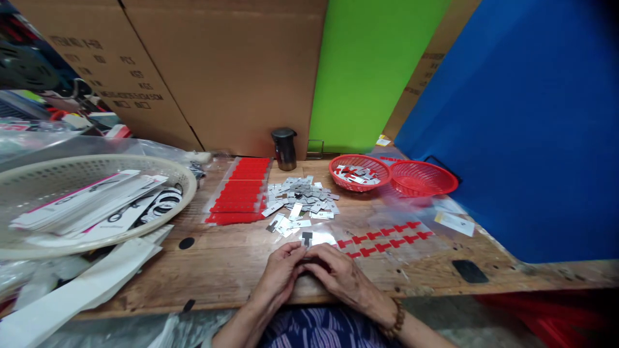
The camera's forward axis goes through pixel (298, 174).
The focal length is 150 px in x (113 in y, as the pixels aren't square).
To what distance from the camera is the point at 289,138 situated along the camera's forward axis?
48.4cm

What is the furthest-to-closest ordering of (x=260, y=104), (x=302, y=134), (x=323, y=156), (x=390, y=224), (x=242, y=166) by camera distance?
(x=323, y=156)
(x=242, y=166)
(x=302, y=134)
(x=260, y=104)
(x=390, y=224)

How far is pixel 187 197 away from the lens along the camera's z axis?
38.4 centimetres

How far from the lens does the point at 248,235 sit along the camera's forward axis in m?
0.381

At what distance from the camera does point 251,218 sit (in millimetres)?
415

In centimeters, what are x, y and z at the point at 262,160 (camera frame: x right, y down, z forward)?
(-14.9, -7.8, 62.1)

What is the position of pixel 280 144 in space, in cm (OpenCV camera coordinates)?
(-6.0, -12.6, 47.6)

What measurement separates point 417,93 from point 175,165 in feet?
3.038

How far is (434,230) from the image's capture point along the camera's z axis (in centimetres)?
38.5

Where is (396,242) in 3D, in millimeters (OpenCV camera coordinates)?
(231, 215, 359)

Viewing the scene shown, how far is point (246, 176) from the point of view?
53.6 centimetres

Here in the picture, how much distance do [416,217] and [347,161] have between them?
30.3 cm

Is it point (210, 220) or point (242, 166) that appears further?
point (242, 166)

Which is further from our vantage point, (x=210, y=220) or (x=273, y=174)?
(x=273, y=174)

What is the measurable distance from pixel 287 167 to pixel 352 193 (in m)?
0.260

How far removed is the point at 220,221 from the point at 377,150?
72.3cm

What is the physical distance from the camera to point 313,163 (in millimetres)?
616

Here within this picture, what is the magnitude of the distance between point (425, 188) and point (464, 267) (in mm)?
274

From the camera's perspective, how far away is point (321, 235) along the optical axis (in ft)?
1.223

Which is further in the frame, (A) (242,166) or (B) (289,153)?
(A) (242,166)

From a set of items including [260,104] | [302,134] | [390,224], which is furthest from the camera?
[302,134]

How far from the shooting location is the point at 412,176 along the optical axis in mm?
527

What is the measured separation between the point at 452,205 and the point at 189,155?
93.5cm
